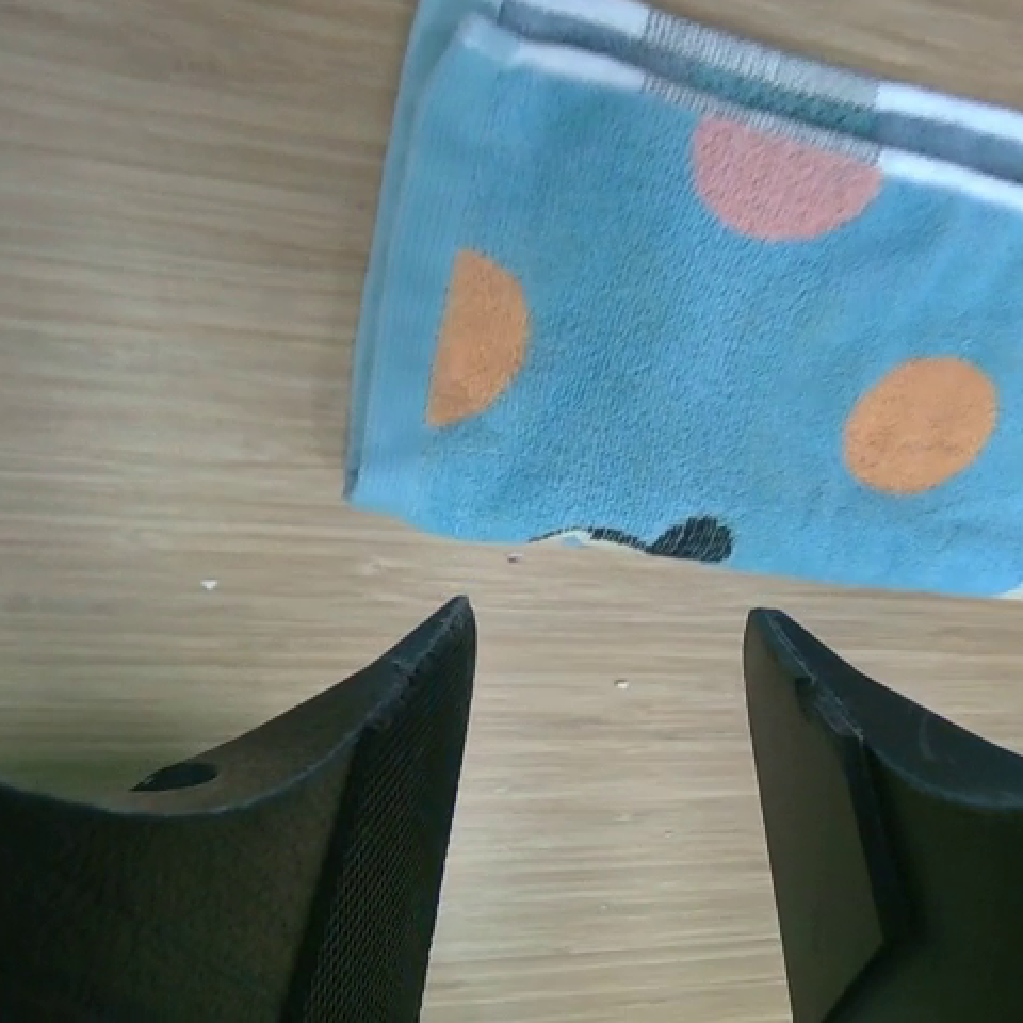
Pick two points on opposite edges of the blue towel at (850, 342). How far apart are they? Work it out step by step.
True span: about 13.0 cm
Opposite edges: (823, 577), (882, 82)
Span in the image = sqrt((882 - 823)^2 + (577 - 82)^2) = 499 px
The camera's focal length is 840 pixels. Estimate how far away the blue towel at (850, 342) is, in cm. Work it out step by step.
Depth = focal length * true span / span in the image = 840 * 13.0 / 499 = 21.9 cm
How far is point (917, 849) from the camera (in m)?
0.063
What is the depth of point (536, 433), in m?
0.207
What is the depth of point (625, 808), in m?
0.298
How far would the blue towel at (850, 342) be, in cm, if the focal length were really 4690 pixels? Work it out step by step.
Depth = focal length * true span / span in the image = 4690 * 13.0 / 499 = 122.2 cm
